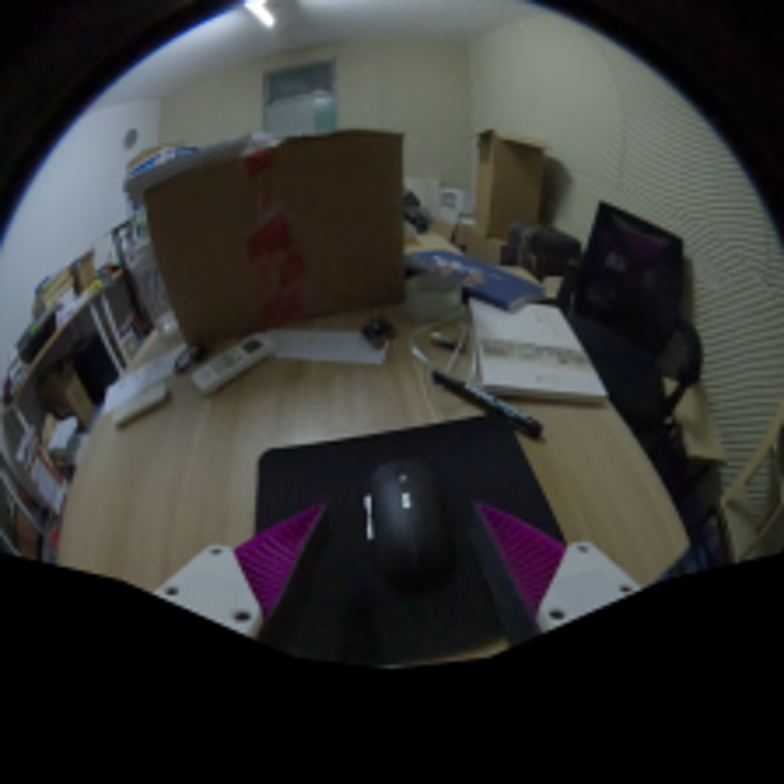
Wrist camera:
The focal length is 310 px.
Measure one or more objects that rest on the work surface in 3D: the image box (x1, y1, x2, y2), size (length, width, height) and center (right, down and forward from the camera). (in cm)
- black pen: [434, 371, 542, 438]; [13.6, 1.6, 1.6]; [10.4, 1.4, 32.7] cm

